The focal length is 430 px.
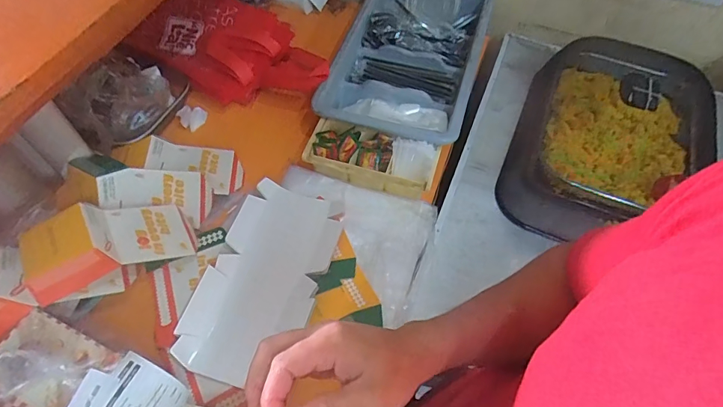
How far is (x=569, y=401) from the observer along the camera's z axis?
0.850ft

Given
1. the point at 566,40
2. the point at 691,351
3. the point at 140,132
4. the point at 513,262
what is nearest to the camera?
the point at 691,351

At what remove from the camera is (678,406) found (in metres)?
0.20

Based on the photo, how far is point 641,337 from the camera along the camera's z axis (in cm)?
23.5

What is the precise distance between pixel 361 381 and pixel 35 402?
457 millimetres

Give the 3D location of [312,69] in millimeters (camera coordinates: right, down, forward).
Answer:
(-102, -278, 898)

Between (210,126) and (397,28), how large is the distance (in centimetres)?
48.0

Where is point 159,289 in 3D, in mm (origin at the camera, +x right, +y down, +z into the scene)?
(-327, 139, 703)

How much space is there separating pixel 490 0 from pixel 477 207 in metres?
0.49

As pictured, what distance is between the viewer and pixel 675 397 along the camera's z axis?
0.663ft

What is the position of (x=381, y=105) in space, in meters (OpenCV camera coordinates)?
(0.041, -0.204, 0.897)

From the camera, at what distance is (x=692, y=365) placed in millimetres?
205

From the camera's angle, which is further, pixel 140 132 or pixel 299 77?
pixel 299 77

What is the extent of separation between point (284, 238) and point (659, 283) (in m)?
0.57

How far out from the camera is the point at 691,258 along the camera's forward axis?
0.24 meters

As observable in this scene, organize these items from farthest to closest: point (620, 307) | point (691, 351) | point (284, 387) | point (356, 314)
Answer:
1. point (356, 314)
2. point (284, 387)
3. point (620, 307)
4. point (691, 351)

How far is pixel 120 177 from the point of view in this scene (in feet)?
2.28

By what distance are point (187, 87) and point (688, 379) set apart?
95.0 centimetres

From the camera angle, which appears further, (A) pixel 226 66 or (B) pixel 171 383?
(A) pixel 226 66

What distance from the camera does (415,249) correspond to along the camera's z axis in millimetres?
723

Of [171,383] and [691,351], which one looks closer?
[691,351]

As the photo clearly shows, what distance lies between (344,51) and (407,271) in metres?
0.52

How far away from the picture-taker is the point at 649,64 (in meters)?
0.86
